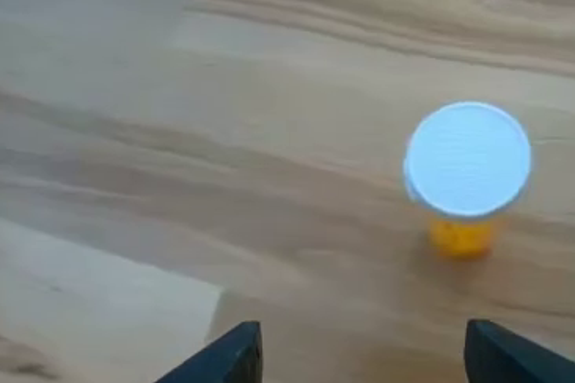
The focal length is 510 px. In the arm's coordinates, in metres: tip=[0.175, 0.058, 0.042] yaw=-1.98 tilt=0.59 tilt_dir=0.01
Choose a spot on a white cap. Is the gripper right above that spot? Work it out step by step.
White cap: pixel (468, 145)
Where the gripper would land: (407, 340)
Offset right in the picture ≈ 0.022 m
Offset up in the picture ≈ 0.042 m
Picture right, in the arm's axes = (cos(yaw), sin(yaw)) = (cos(-1.98), sin(-1.98)) = (-0.398, -0.917)
Picture up, in the arm's axes = (-sin(yaw), cos(yaw)) = (0.917, -0.398)
Move = offset right × picture right + offset up × picture up = 0.022 × (-0.398, -0.917) + 0.042 × (0.917, -0.398) = (0.030, -0.037) m
Goal = tip + move = (0.175, 0.058) + (0.030, -0.037) = (0.205, 0.021) m
Distance to move = √(0.030² + (-0.037)²) = 0.048 m
Lined up (within 0.02 m)? 0.048 ≥ 0.02, so no
